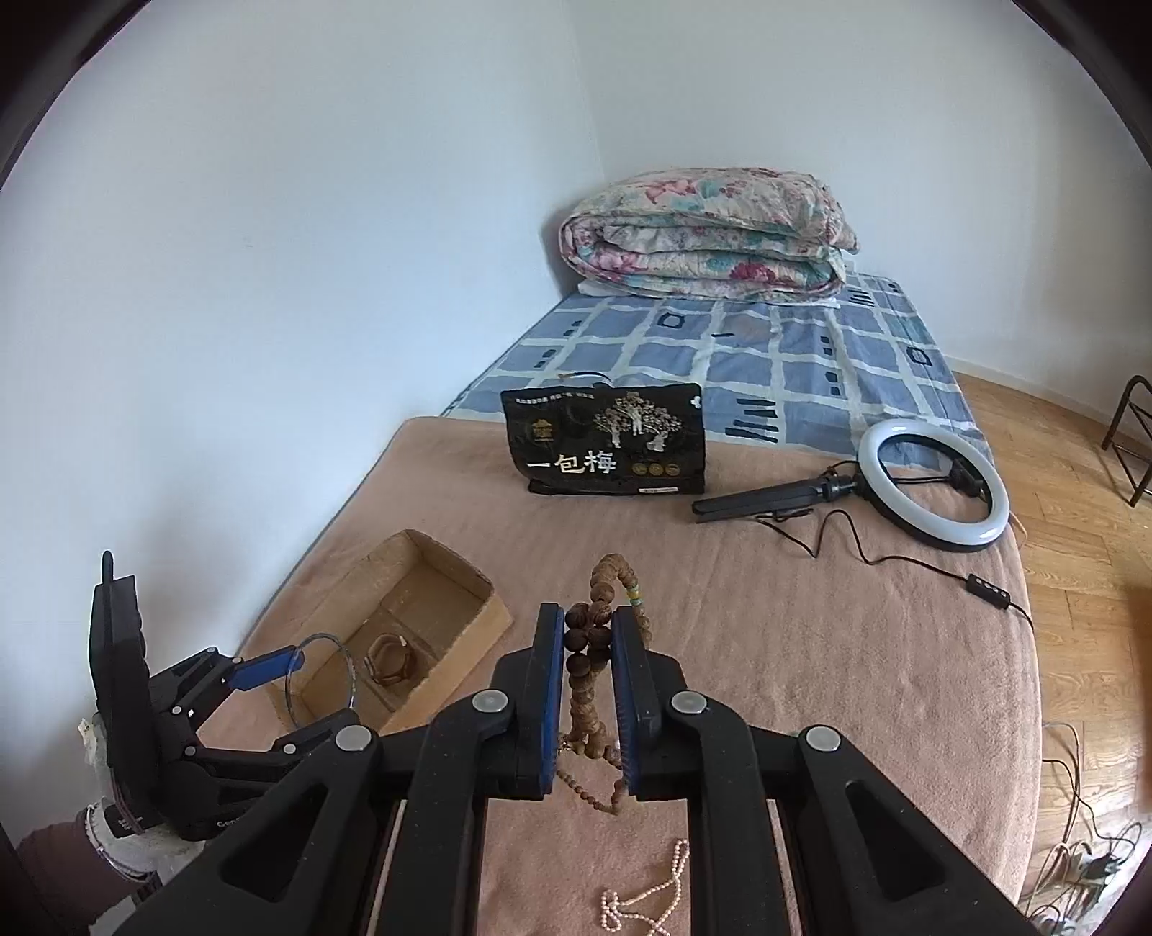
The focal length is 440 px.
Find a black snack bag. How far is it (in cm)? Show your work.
Pixel: (574, 440)
Edge pixels: (508, 442), (704, 438)
Size in pixels = √((704 − 508)² + (442 − 438)²) = 196 px
Actual size ≈ 23.6 cm
Distance from the camera = focal length × actual size ÷ size in pixels = 440 × 23.6 ÷ 196 = 53.0 cm
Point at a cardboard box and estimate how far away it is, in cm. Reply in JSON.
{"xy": [414, 590], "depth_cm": 49.7}
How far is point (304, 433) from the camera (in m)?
0.565
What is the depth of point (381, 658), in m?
0.437
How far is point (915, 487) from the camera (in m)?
0.469
